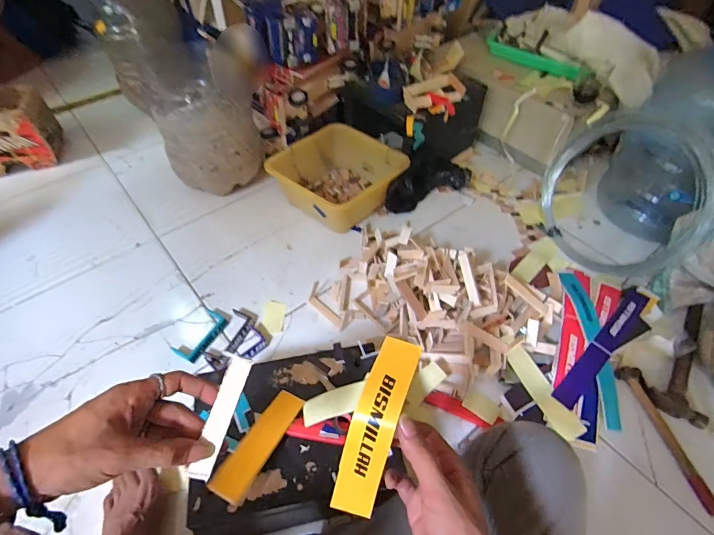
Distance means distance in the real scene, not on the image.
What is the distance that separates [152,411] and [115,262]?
716mm

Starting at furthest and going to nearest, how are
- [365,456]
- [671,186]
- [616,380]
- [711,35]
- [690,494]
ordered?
[711,35], [671,186], [616,380], [690,494], [365,456]

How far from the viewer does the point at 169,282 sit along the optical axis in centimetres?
90.1

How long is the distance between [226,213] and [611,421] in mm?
936

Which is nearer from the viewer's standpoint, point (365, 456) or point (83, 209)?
point (365, 456)

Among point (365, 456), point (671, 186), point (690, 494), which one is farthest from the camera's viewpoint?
point (671, 186)

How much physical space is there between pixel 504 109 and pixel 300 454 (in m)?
0.956

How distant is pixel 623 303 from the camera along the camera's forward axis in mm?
819

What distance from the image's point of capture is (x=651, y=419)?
2.269ft

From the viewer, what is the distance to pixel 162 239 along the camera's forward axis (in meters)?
0.984

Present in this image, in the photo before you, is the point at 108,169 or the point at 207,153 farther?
the point at 108,169

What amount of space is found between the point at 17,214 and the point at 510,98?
4.290ft

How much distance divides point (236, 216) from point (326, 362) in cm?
55.3

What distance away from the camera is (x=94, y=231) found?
39.53 inches

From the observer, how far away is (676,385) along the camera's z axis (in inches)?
28.65

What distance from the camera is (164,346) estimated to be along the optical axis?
0.797 m

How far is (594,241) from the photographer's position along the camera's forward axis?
95.0cm

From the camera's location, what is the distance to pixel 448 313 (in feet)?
2.583

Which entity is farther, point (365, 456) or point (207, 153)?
point (207, 153)

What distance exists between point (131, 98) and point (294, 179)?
0.695 m

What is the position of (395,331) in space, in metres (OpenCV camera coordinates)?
(0.074, 0.123, 0.777)

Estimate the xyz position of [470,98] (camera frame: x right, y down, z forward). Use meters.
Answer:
(0.293, -0.436, 1.043)

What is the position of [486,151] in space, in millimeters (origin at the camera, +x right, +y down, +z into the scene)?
(378, -340, 1184)
